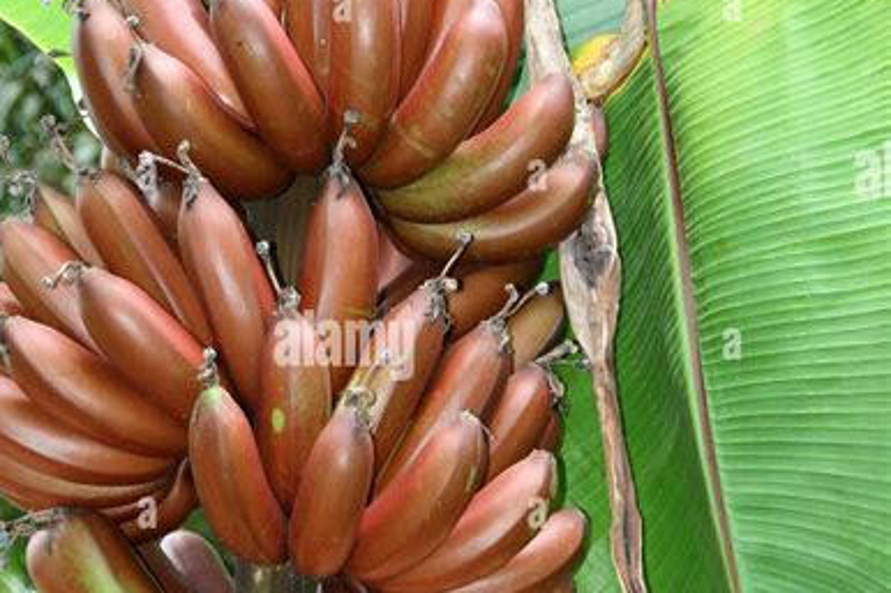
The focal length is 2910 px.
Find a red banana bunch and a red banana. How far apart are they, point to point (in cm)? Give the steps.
Red banana bunch: pixel (310, 356), depth ≈ 158.9 cm
Red banana: pixel (227, 280), depth ≈ 159.9 cm
Difference across the image ≈ 6.2 cm
Depth difference = 159.9 − 158.9 = 1.0 cm
Total distance = √(difference across the image² + depth difference²) = √(6.2² + 1.0²) = 6.3 cm
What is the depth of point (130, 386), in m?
1.637
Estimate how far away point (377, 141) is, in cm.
166.1
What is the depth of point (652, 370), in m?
1.944
